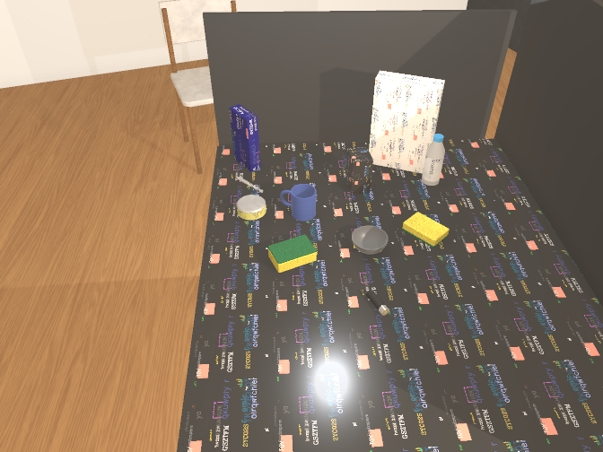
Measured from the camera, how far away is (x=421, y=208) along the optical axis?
5.098 feet

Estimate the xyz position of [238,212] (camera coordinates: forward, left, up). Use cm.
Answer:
(152.0, 18.4, 3.8)

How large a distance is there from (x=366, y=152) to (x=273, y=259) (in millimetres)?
454

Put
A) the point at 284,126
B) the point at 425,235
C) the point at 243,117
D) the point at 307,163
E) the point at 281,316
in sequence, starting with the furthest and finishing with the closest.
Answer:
the point at 284,126
the point at 307,163
the point at 243,117
the point at 425,235
the point at 281,316

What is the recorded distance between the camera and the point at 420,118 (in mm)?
1573

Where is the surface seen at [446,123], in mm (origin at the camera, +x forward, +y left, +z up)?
(1956, -549, 389)

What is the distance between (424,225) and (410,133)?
0.332 metres

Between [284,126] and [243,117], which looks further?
[284,126]

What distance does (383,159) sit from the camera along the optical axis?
5.599ft

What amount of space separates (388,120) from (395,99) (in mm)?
74

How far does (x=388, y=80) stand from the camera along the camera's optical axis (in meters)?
1.532

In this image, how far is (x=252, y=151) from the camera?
1.657m

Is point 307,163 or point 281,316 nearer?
point 281,316

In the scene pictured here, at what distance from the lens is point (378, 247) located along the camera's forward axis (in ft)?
4.659

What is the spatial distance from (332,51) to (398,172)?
470 mm

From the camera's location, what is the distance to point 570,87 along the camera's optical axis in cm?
136.5

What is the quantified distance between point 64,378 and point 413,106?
1.634 m

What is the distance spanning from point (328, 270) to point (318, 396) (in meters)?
0.369

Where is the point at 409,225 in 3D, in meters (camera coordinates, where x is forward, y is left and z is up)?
(1.450, -0.303, 0.001)

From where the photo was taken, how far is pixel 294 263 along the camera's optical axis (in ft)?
4.445

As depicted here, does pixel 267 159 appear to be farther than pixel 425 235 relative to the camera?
Yes

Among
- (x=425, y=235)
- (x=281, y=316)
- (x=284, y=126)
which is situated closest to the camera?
(x=281, y=316)

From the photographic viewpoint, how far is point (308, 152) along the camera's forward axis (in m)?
1.792
